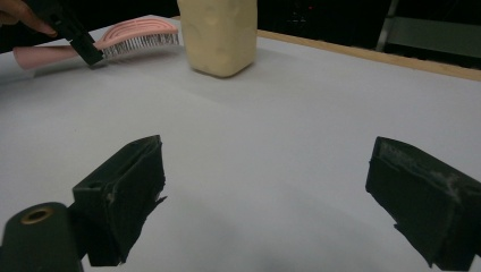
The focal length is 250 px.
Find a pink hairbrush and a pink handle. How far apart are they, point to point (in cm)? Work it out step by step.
Pink hairbrush: pixel (148, 32), depth ≈ 37.5 cm
Pink handle: pixel (34, 57), depth ≈ 34.4 cm
Offset across the image ≈ 15.6 cm
Depth offset = 37.5 - 34.4 = 3.1 cm
Straight-line distance = sqrt(offset across the image^2 + depth offset^2) = sqrt(15.6^2 + 3.1^2) = 15.9 cm
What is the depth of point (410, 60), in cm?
41.7
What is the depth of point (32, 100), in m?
0.311
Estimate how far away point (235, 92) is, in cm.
30.8
